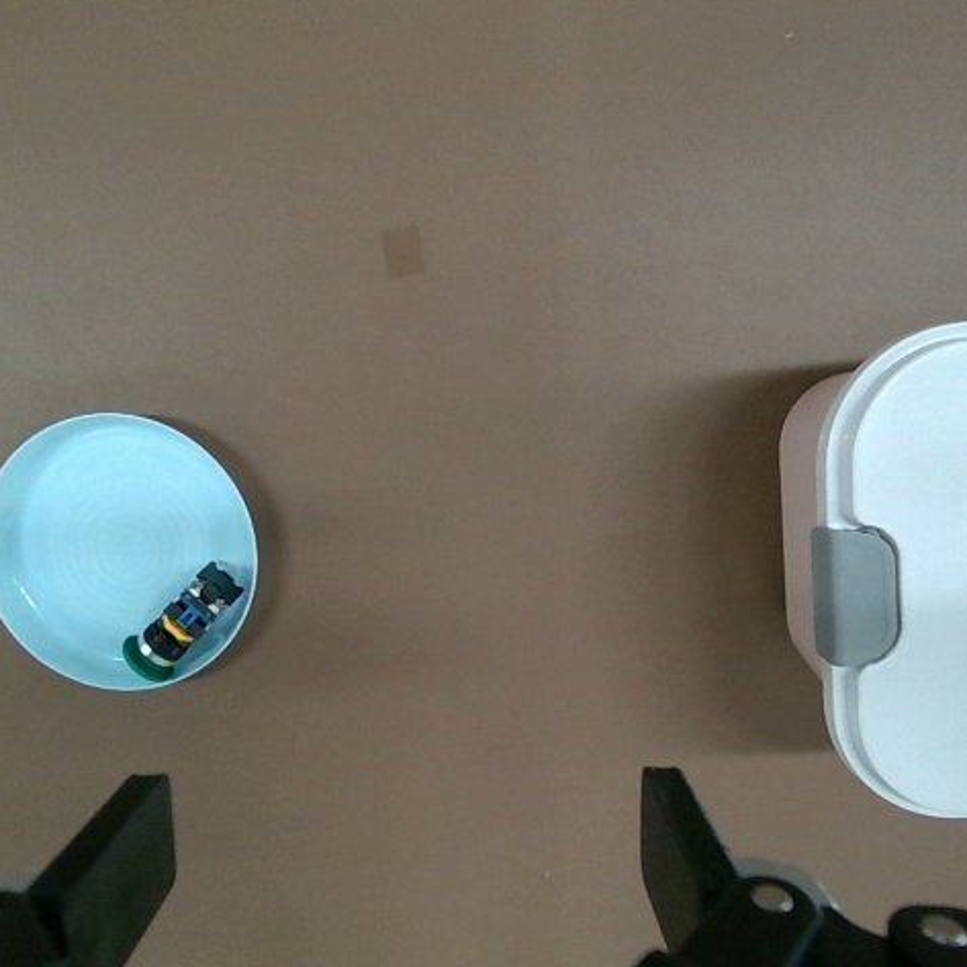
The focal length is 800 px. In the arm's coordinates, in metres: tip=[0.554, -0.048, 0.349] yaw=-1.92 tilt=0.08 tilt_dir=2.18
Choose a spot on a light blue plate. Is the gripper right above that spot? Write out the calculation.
Light blue plate: at (109, 508)
Going straight down, the gripper lands at: (471, 496)
Offset right in the image: about -0.243 m
Offset up in the image: about -0.005 m
Image right, in the arm's axes = (cos(yaw), sin(yaw)) = (cos(-1.92), sin(-1.92)) = (-0.342, -0.940)
Image up, in the arm's axes = (-sin(yaw), cos(yaw)) = (0.940, -0.342)
Move = offset right * image right + offset up * image up = -0.243 * (-0.342, -0.940) + (-0.005) * (0.940, -0.342) = (0.078, 0.230) m
Target = tip + move = (0.554, -0.048) + (0.078, 0.230) = (0.632, 0.182) m
Distance to move = sqrt(0.078^2 + 0.230^2) = 0.243 m
Lined up (within 0.02 m)? 0.243 >= 0.02, so no
